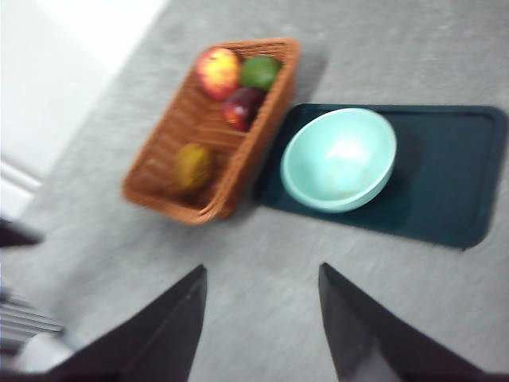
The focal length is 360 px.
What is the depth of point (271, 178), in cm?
47.9
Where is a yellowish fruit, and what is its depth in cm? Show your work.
Position in the image: (193, 165)
Edge pixels: (192, 143), (192, 191)
Span in pixels = 191 − 143 = 48 px
Actual span ≈ 6.6 cm
Distance from the camera = focal length × actual span ÷ span in pixels = 360 × 6.6 ÷ 48 = 49.5 cm
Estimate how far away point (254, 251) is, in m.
0.441
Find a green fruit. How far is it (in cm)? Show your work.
Position in the image: (258, 72)
Edge pixels: (256, 88), (264, 55)
Span in pixels = √((264 − 256)² + (88 − 55)²) = 34 px
Actual span ≈ 4.7 cm
Distance from the camera = focal length × actual span ÷ span in pixels = 360 × 4.7 ÷ 34 = 49.8 cm
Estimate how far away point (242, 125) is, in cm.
49.3
